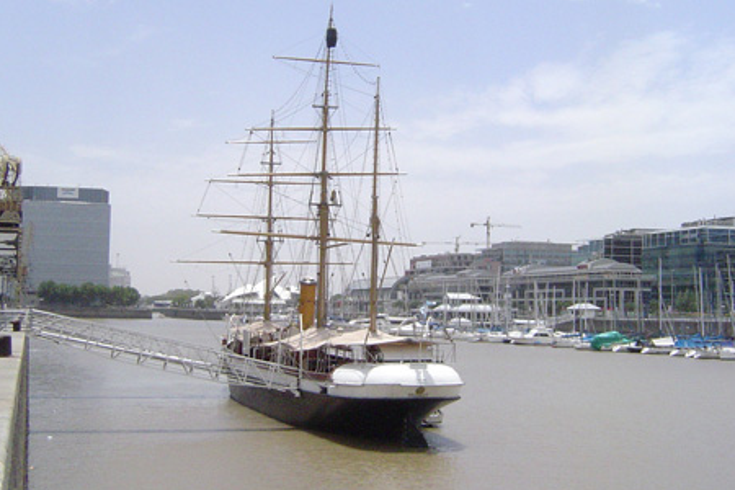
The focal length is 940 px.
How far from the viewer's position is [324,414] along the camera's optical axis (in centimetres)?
3263

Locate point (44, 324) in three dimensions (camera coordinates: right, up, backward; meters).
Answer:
(-15.43, -3.79, -45.08)

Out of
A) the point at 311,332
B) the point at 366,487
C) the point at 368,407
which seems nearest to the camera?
the point at 366,487

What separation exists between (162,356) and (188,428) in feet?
15.7

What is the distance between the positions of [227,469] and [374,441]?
6522 mm

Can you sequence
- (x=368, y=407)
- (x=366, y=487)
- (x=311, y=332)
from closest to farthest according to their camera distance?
(x=366, y=487) < (x=368, y=407) < (x=311, y=332)

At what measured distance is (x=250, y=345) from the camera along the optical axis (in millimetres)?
43992

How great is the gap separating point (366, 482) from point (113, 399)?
2260 cm

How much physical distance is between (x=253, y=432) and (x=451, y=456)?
26.3 feet

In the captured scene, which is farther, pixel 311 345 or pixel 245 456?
pixel 311 345

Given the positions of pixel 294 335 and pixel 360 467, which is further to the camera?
pixel 294 335

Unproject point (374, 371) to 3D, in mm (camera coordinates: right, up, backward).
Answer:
(234, -4081, -30583)

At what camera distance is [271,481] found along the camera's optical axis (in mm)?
25503

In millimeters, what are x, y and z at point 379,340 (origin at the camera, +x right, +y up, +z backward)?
(408, -3202, -31767)

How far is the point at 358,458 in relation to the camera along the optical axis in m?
29.3

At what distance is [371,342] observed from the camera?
104ft

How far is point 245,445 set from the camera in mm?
31492

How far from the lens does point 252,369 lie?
1538 inches

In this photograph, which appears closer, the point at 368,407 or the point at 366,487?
the point at 366,487

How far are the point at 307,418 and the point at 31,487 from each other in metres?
12.0

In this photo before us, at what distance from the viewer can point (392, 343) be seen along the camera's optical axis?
32.0 metres

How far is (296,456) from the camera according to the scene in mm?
29358

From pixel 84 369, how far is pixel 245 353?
1066 inches
